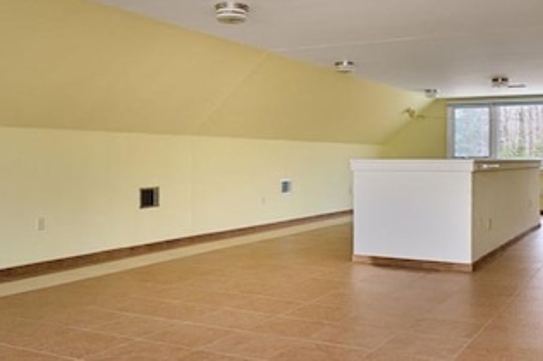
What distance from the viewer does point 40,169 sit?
630 cm

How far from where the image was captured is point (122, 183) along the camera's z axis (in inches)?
283

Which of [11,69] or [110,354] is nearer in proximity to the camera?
[110,354]

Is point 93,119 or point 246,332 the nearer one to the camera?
point 246,332

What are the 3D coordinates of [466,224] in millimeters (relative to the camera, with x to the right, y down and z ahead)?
(1900, 424, 6209)

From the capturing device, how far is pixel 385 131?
12738 mm

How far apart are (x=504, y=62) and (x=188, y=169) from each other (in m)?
4.11

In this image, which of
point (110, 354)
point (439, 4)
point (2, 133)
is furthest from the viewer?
point (2, 133)

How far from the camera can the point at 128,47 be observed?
19.4ft

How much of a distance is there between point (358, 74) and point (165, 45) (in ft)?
11.4

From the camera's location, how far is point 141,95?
6.69m

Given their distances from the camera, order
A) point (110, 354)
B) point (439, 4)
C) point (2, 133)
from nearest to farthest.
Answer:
point (110, 354) < point (439, 4) < point (2, 133)

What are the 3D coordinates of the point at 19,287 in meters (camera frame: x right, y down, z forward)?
(-2.10, 0.89, 5.62)

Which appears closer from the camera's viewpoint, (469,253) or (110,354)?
(110,354)

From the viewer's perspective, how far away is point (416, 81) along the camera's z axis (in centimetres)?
963

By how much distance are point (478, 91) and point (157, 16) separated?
716 centimetres

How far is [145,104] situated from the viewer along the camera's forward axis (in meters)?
6.86

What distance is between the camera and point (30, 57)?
5.32m

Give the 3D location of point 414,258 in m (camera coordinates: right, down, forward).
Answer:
(1.45, 0.78, 6.49)

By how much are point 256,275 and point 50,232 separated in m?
2.05

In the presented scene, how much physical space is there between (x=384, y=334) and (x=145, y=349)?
1472 mm

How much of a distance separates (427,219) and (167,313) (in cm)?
291

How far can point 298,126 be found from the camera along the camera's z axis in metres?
9.86
